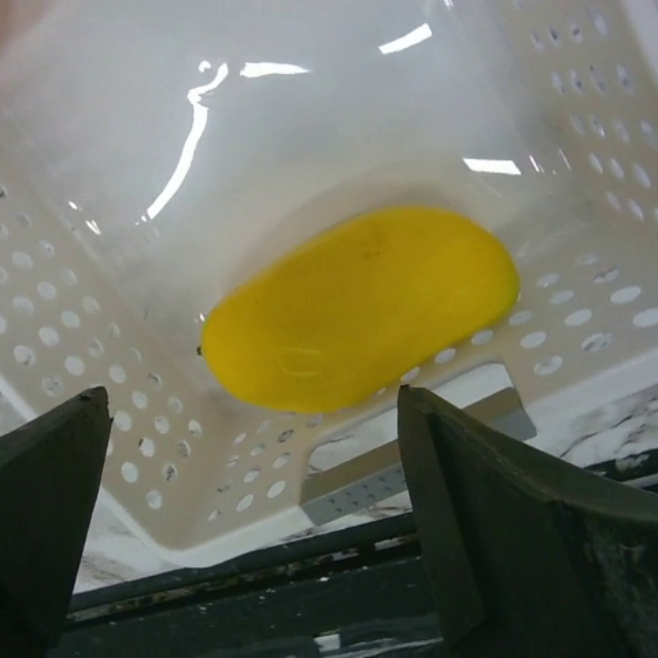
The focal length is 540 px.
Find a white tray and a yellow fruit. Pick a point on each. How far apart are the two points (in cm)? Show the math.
White tray: at (41, 315), depth ≈ 21.0 cm
Yellow fruit: at (362, 306), depth ≈ 18.5 cm
Gap across the image ≈ 12.2 cm
Depth gap = 21.0 - 18.5 = 2.5 cm
Total distance = √(gap across the image² + depth gap²) = √(12.2² + 2.5²) = 12.5 cm
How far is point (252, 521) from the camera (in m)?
0.192
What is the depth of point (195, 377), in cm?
26.5
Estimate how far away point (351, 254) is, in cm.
18.8
